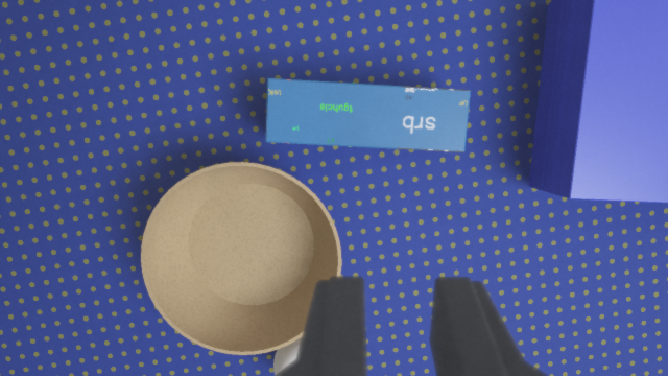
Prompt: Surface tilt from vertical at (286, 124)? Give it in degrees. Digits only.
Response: 90

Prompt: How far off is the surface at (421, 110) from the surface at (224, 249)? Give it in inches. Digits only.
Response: 6.4

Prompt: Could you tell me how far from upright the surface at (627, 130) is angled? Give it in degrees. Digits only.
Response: 90

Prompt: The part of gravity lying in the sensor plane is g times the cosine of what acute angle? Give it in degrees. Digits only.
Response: 82

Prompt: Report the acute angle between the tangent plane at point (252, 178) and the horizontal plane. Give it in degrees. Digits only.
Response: 58

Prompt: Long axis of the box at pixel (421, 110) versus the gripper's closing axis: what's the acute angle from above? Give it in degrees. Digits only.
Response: 4

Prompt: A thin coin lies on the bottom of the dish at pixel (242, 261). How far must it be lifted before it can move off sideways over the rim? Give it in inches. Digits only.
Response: 1.4

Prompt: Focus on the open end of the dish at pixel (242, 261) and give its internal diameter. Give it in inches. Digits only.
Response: 4.7

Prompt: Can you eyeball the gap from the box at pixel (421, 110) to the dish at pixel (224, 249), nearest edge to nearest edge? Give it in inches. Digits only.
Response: 0.5

